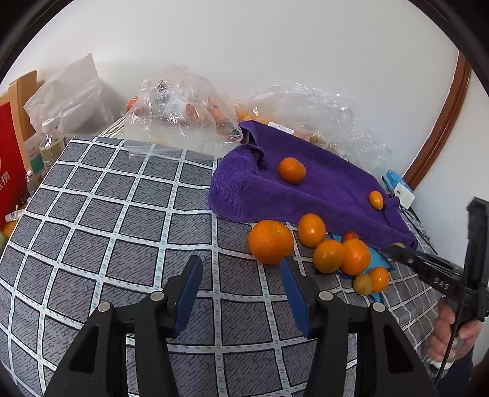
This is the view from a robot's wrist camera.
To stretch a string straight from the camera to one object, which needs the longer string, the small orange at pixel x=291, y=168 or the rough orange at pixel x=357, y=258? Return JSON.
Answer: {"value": "the small orange"}
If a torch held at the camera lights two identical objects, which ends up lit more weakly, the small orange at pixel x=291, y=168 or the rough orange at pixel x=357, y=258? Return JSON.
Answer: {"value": "the small orange"}
